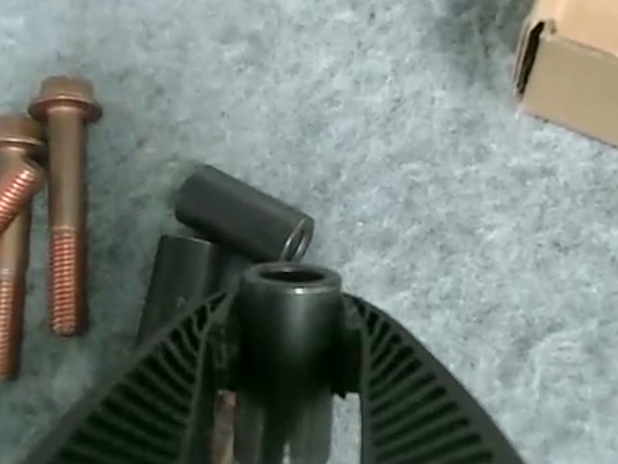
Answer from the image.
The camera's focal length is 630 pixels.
**From the camera, how far is the dark sleeve near column 285, row 366?**
11.6 centimeters

**depth of point column 503, row 398**
15.1 centimeters

**How far is it from the dark sleeve near column 285, row 366 over to point column 458, row 353?**
5.7 centimeters

**Estimate the real-world distance between point column 66, row 404 and point column 437, row 114.**
12.5 centimeters

**From the camera, how far is point column 458, row 353?**
15.5 centimeters

**Where along the depth axis is point column 437, row 114, counting from the camera?**
17.2 centimeters

**Quick one: depth of point column 557, row 358?**
15.1 centimeters

